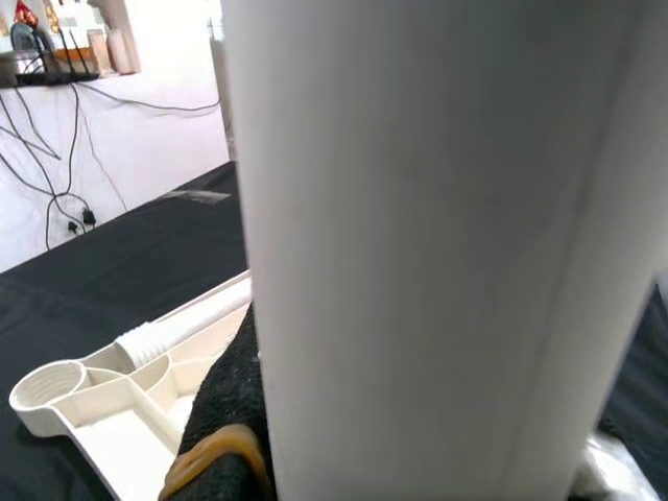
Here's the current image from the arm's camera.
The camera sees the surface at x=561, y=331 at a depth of 5.7 cm.
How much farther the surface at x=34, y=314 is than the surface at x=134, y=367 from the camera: 12.1 cm.
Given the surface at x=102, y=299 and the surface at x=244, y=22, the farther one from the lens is the surface at x=102, y=299.
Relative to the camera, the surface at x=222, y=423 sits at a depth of 6.5 cm.
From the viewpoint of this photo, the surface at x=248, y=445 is 6.3 cm away.
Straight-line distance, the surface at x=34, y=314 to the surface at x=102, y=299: 7.3 cm.
